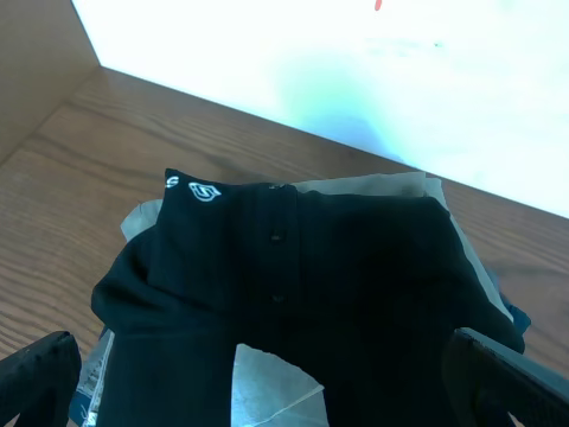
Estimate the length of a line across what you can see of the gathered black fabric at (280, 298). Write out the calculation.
Actual size ≈ 23.6 cm
Endpoints: (93, 298), (486, 298)
Apparent size = 486 - 93 = 393 px
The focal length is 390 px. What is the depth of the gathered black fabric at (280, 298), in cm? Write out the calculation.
Depth = focal length · actual size / apparent size = 390 · 23.6 / 393 = 23.4 cm
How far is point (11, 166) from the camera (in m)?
0.440
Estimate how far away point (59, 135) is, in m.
0.464
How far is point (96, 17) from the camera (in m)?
0.453
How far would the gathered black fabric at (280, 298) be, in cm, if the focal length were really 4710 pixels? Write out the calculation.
Depth = focal length · actual size / apparent size = 4710 · 23.6 / 393 = 282.8 cm
